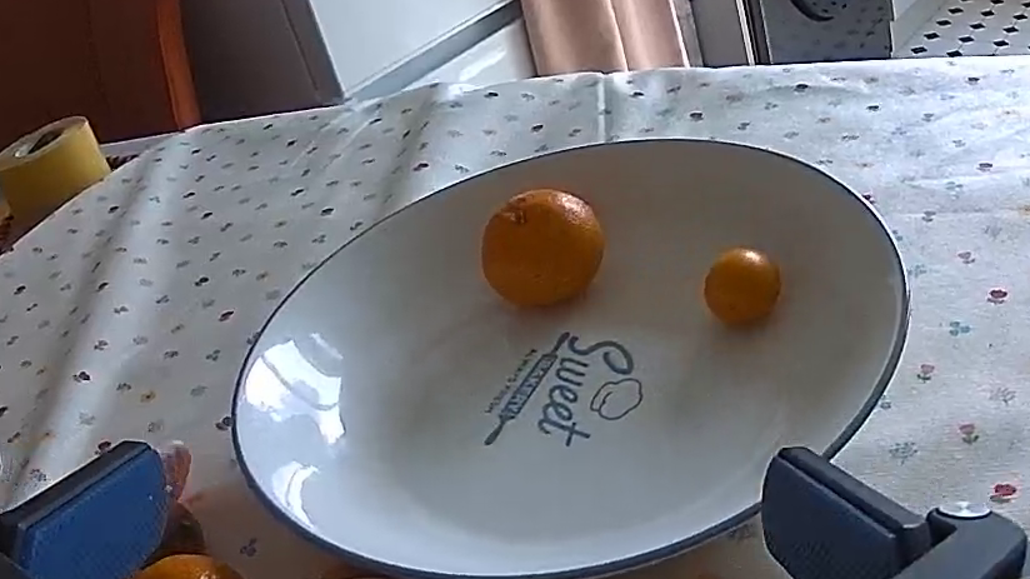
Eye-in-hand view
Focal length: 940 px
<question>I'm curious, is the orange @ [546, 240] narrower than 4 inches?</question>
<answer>yes</answer>
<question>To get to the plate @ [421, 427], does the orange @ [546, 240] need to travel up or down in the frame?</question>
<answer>down</answer>
